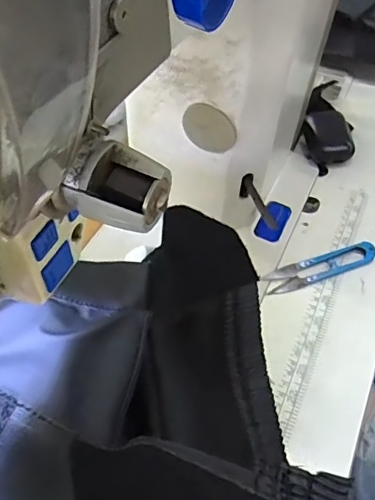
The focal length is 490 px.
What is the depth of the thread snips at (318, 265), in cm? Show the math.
Opposite edges: (266, 291), (374, 253)
Real size: about 11.6 cm
Size in the image = sqrt((374 - 266)^2 + (291 - 253)^2) = 114 px
Distance from the camera = focal length * real size / size in the image = 490 * 11.6 / 114 = 49.9 cm
